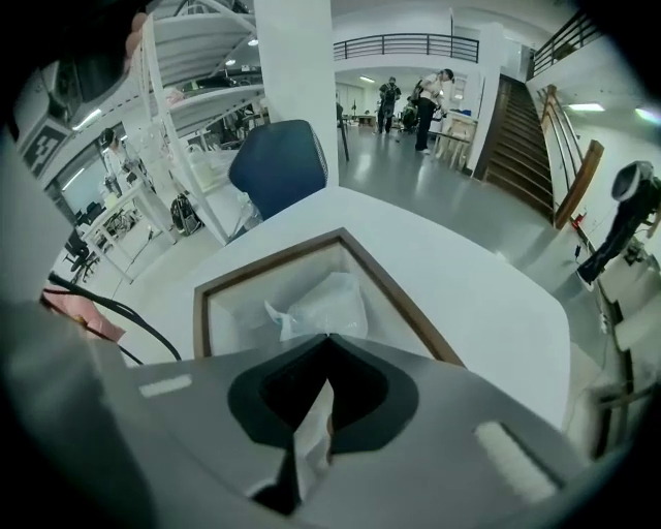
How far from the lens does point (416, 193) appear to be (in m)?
1.272

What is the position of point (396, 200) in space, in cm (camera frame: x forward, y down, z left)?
(122.6, -49.6, -54.6)

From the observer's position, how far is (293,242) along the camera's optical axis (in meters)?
0.240

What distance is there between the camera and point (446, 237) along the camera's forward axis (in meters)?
0.229

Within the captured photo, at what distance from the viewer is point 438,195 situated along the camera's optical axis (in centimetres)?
123.0

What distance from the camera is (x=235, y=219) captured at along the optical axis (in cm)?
76.9

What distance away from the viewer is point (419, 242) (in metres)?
0.226

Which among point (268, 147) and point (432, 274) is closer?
point (432, 274)

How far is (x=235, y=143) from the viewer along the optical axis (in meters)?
3.711

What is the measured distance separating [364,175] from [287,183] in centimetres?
129.5

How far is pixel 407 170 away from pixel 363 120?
152.76 inches

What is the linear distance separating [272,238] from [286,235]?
0.025 meters

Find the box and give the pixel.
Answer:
(271, 268)

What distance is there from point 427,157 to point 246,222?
8.714 ft

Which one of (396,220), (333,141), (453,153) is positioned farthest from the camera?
(453,153)

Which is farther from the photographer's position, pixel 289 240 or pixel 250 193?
pixel 250 193

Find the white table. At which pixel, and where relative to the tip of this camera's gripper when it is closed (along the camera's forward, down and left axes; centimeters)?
[465, 280], offset (7.0, -2.4, -19.2)

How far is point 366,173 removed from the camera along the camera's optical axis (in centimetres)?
159.4

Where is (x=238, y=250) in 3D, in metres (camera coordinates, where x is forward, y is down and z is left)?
(0.236, -0.015, 0.154)
